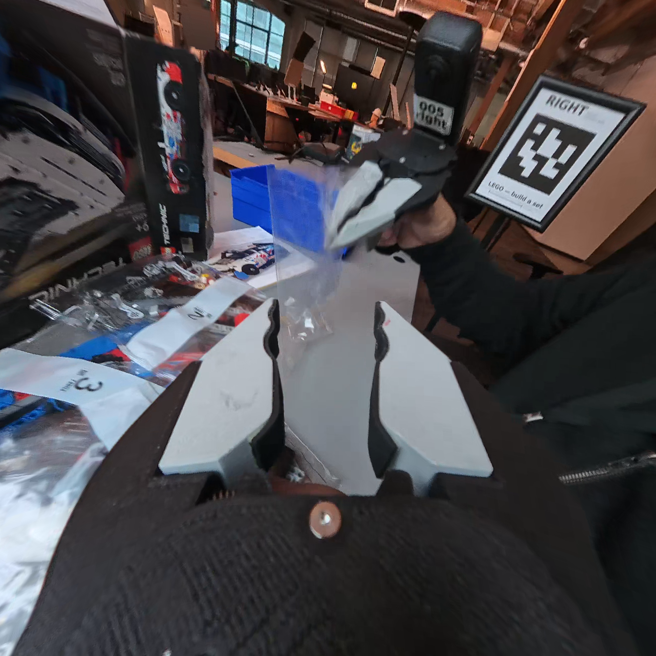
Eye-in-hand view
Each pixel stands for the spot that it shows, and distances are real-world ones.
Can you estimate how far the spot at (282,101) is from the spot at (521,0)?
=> 566.1 centimeters
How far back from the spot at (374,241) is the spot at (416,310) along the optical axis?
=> 173.8 centimeters
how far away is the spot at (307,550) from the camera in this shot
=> 4.6 centimeters
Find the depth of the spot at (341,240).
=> 23.6 centimeters
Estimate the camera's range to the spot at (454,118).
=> 24.1 centimeters
